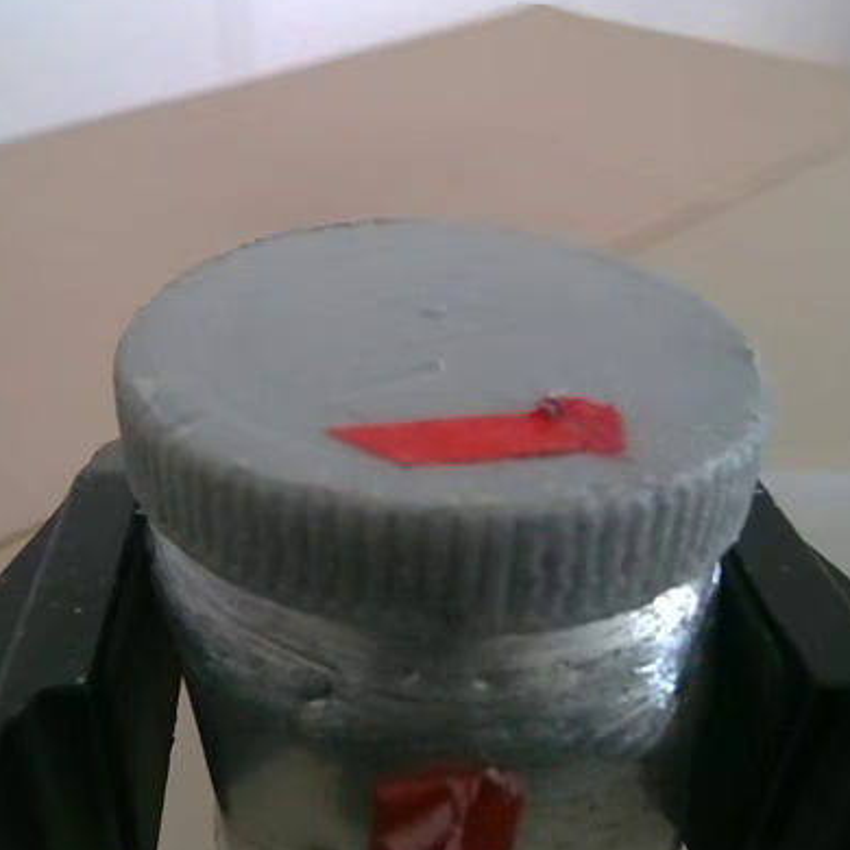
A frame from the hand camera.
What gripper opening do I need for the ribbed grey lid seen at column 299, row 334?
[A] 2.8 cm [B] 4.4 cm
Answer: B
If I'm looking through this camera, how far away is the ribbed grey lid seen at column 299, row 334?
[A] 1.8 cm [B] 3.5 cm [C] 6.7 cm
Answer: C
How far is the ribbed grey lid seen at column 299, row 334 away from the jar seen at column 382, row 617?
[A] 3.9 cm [B] 2.3 cm
Answer: B
